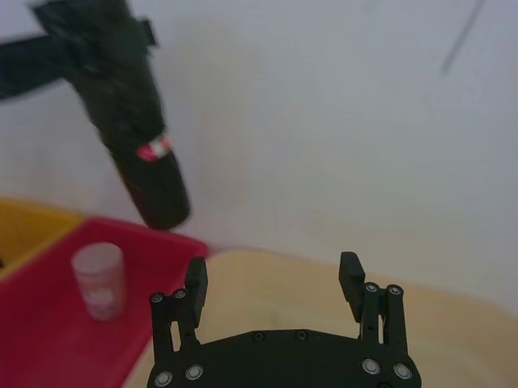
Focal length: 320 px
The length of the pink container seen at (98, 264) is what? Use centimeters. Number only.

8.9

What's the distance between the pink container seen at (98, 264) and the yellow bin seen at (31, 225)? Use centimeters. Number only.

19.4

